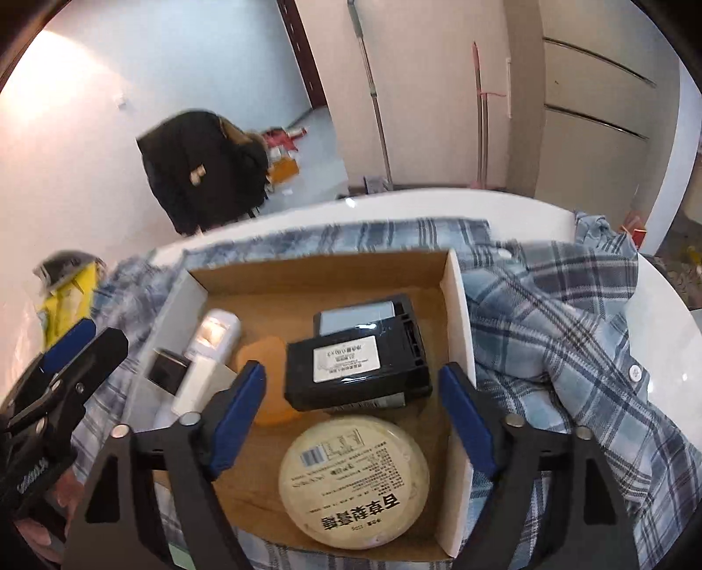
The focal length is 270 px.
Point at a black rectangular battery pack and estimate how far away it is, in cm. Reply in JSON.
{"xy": [357, 370], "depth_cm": 12.0}
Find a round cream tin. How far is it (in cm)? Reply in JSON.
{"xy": [353, 482], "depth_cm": 9.7}
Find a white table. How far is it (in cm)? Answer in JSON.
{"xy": [395, 204], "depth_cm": 28.8}
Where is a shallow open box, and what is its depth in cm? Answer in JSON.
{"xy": [456, 307], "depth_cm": 15.2}
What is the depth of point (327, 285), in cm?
21.4
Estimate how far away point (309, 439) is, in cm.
11.3
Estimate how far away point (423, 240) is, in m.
0.237
